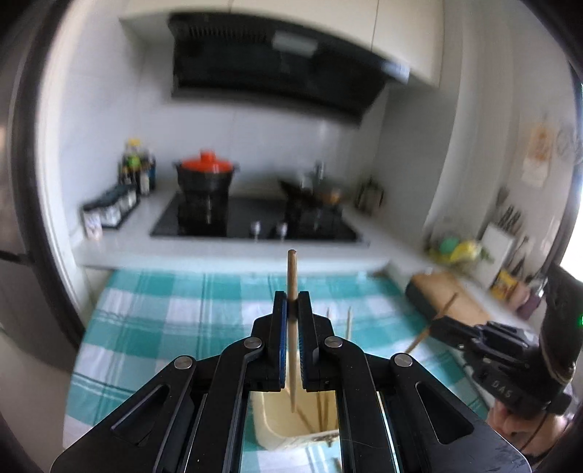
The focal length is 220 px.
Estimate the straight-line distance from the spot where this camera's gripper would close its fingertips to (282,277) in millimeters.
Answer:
509

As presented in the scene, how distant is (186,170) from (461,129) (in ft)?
3.564

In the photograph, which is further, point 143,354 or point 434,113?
point 434,113

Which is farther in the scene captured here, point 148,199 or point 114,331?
point 148,199

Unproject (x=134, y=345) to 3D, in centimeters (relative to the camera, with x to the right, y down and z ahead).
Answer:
(-30.9, 20.7, 33.4)

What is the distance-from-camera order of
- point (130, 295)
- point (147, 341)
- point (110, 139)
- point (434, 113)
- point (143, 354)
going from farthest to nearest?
point (434, 113) → point (110, 139) → point (130, 295) → point (147, 341) → point (143, 354)

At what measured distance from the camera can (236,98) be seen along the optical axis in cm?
78.6

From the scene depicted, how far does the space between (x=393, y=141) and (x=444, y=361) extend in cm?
102.5

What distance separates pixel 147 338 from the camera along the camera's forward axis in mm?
359

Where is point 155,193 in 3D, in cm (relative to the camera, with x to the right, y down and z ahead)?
(-60.6, -21.4, 87.2)

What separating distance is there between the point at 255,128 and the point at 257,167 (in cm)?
19.2

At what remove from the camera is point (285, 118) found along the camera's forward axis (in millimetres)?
959

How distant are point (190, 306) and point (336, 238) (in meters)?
0.556

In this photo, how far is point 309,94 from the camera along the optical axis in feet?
2.664

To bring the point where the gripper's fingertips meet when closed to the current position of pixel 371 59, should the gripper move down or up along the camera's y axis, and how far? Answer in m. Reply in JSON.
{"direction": "up", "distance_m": 0.688}

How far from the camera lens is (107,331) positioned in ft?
1.088

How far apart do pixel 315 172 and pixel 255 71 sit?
49.0 centimetres

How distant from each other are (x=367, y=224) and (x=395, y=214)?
159 millimetres

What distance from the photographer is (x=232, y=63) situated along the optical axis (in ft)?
2.100

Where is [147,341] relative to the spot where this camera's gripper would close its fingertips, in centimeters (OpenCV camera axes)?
(-28.7, 16.7, 22.3)

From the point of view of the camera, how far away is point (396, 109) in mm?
948

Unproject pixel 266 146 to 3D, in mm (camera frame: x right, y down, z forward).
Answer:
(-112, -452, 1001)

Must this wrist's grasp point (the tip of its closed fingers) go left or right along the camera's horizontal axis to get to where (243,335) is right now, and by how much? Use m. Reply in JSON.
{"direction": "left", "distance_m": 0.096}

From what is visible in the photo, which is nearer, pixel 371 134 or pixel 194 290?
pixel 194 290

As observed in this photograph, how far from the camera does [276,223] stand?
82.7 centimetres

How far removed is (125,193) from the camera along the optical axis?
63.5 centimetres

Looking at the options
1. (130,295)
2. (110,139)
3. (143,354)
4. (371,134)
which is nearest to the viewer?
(143,354)
